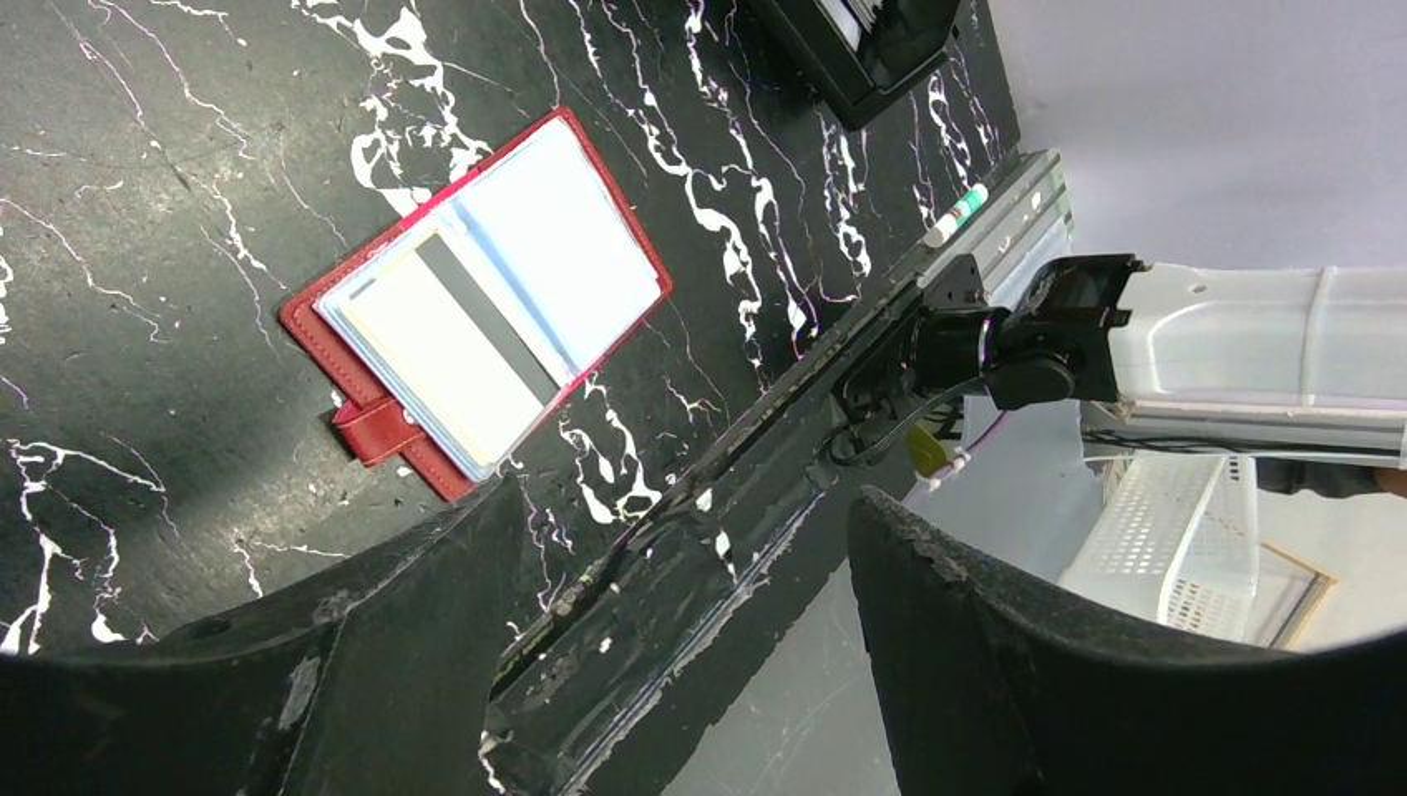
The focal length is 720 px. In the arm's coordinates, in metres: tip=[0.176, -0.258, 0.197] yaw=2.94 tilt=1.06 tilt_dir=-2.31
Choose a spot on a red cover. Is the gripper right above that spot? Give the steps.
Red cover: at (374, 423)
Where the gripper would land: (386, 439)
Error right in the image ~ -0.004 m
Error up in the image ~ 0.006 m
Image right, in the arm's axes = (cos(yaw), sin(yaw)) = (cos(2.94), sin(2.94)) = (-0.980, 0.200)
Image up, in the arm's axes = (-sin(yaw), cos(yaw)) = (-0.200, -0.980)
Move = error right * image right + error up * image up = -0.004 * (-0.980, 0.200) + 0.006 * (-0.200, -0.980) = (0.003, -0.007) m
Target = tip + move = (0.176, -0.258) + (0.003, -0.007) = (0.179, -0.265) m
Length of the move = sqrt(0.003**2 + (-0.007)**2) = 0.008 m
Lined up (within 0.02 m)? 0.008 < 0.02, so yes
